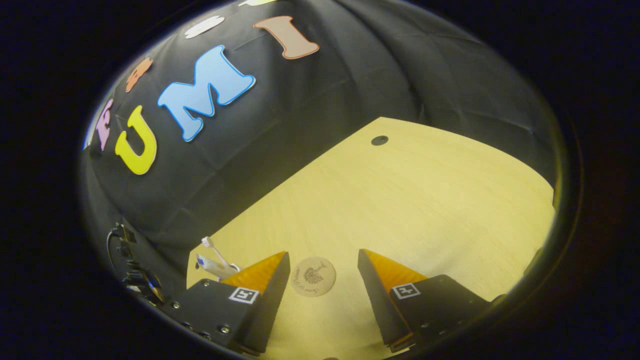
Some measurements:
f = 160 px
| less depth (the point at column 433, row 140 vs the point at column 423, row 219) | The point at column 423, row 219. |
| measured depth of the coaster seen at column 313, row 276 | 10 inches. |
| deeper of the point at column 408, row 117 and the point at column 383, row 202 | The point at column 408, row 117. |
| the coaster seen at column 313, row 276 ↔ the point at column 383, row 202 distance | 8 inches. |
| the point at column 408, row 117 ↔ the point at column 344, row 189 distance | 20 inches. |
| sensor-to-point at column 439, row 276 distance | 3 inches. |
